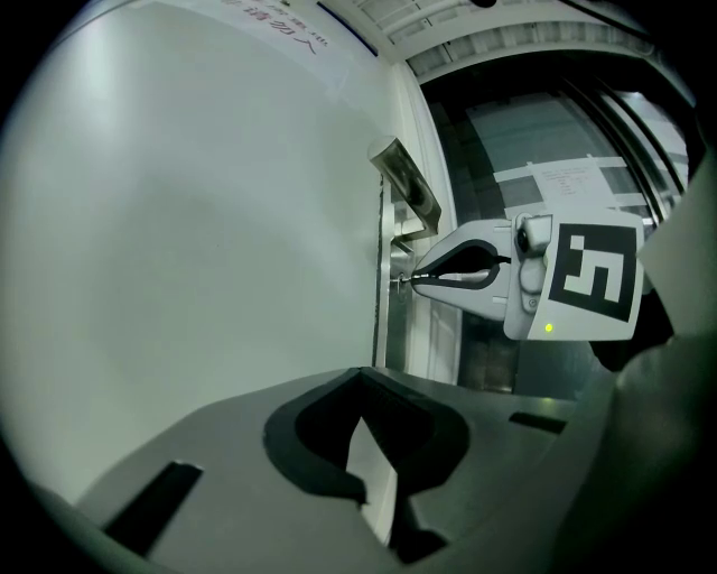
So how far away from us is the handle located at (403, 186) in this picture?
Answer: Looks like 12.6 cm.
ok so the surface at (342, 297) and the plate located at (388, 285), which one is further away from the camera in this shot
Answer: The plate located at (388, 285) is the more distant one.
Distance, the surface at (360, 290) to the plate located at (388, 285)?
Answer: I get 3.6 cm.
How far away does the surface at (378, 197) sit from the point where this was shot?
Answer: Depth: 20.0 cm.
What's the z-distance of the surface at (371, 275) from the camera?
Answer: The camera is 18.0 cm from the surface at (371, 275).
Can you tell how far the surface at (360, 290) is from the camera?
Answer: 16.6 cm.
